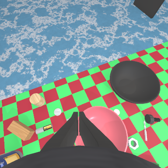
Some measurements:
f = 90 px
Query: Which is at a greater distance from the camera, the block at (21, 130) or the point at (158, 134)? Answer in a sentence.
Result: Between the block at (21, 130) and the point at (158, 134), the one lying at greater depth is the point at (158, 134).
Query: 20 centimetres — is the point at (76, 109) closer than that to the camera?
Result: no
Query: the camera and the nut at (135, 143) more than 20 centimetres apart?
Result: yes
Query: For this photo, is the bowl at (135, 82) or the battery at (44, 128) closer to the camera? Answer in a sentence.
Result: Of the bowl at (135, 82) and the battery at (44, 128), the camera is closer to the battery.
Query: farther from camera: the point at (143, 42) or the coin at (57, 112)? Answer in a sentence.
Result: Between the point at (143, 42) and the coin at (57, 112), the more distant from the lens is the point at (143, 42).
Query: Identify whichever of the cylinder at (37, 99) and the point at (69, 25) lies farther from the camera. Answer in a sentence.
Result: Between the cylinder at (37, 99) and the point at (69, 25), the more distant from the lens is the point at (69, 25).
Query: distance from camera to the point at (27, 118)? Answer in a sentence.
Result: Looking through the camera, the point at (27, 118) is about 31 centimetres away.
